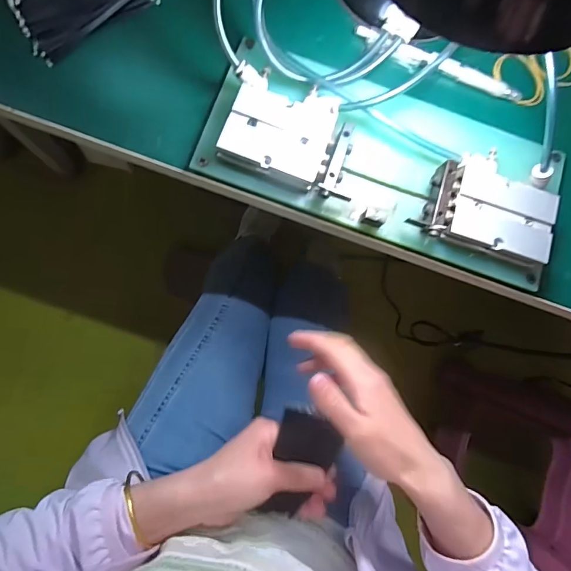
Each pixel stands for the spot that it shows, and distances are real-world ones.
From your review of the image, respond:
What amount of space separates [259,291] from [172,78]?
0.297 m

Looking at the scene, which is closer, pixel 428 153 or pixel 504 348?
pixel 428 153

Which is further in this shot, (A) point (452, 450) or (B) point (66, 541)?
(A) point (452, 450)

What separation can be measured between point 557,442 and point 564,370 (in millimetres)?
809

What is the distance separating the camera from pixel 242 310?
1.756 ft

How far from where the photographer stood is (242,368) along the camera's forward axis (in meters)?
0.535

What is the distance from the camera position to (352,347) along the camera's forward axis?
1.146 feet

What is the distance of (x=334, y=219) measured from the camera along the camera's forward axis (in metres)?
0.311

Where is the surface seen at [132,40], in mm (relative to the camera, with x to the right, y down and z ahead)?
(-123, -197, 314)

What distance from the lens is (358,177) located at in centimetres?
31.5

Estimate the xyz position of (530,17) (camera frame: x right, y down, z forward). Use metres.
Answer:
(0.107, -0.117, 0.175)

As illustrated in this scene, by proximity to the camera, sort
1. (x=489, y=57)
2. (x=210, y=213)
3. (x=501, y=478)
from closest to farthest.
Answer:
1. (x=489, y=57)
2. (x=501, y=478)
3. (x=210, y=213)

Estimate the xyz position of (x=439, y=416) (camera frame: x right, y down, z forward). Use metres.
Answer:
(0.346, 0.294, 0.951)

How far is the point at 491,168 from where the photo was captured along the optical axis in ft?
1.021

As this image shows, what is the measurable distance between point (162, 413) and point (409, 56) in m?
0.453

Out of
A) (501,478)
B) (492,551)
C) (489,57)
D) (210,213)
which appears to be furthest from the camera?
(210,213)

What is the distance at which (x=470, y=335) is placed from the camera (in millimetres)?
685

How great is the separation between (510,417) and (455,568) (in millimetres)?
689

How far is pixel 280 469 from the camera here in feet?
1.125

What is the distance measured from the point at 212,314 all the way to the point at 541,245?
0.371m

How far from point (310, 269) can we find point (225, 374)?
182mm

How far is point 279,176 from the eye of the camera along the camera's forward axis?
30.0 cm

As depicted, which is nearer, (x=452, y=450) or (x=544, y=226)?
(x=544, y=226)
